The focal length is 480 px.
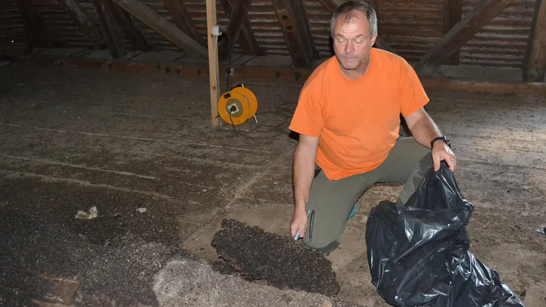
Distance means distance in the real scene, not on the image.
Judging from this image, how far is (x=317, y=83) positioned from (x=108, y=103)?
3.58 meters

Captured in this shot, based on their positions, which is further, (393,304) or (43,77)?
(43,77)

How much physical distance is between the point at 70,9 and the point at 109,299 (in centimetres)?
575

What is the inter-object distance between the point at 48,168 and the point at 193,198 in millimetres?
1239

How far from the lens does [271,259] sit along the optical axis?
2207 millimetres

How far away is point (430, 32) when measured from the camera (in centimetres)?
541

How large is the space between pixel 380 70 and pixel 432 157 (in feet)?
1.53

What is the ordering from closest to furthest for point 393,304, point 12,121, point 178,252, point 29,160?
point 393,304 → point 178,252 → point 29,160 → point 12,121

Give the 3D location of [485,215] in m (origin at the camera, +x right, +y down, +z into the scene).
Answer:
(1.17, 0.34, 2.64)

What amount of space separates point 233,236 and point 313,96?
0.83 meters

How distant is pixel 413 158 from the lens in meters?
2.41

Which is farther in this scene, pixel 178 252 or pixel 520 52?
pixel 520 52

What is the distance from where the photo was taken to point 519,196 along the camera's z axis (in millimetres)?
2846

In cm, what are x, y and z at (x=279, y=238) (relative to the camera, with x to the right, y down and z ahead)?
(3, 43, 243)

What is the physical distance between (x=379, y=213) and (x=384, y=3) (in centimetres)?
373

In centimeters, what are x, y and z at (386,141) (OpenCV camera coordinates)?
(55, -6, 231)

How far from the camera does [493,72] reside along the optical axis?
5.61 meters

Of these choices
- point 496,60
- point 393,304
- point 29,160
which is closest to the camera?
point 393,304

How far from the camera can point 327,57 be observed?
6516 mm

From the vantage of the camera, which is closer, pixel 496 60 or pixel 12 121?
pixel 12 121

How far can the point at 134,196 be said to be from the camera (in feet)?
9.90

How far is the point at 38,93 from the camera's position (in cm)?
561

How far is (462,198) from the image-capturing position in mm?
1918
